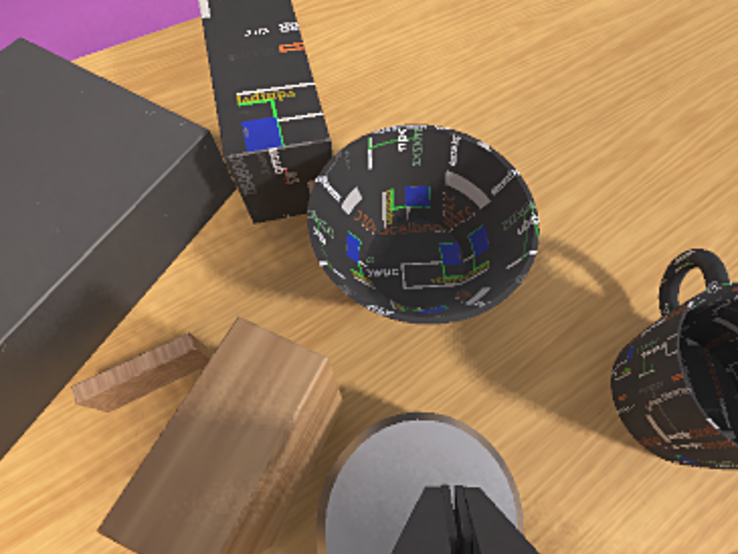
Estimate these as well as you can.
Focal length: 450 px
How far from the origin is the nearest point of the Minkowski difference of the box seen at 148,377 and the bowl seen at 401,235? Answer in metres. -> 0.071
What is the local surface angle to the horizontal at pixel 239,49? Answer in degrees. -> 0
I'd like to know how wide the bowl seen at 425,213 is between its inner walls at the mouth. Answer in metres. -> 0.104
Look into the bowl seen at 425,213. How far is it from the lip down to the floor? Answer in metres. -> 0.050
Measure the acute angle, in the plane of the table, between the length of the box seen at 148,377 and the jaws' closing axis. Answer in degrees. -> 31
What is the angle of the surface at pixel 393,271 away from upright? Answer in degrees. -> 90
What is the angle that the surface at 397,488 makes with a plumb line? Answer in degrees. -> 90
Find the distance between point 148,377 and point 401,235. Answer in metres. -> 0.146
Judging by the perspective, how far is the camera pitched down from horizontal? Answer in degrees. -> 66
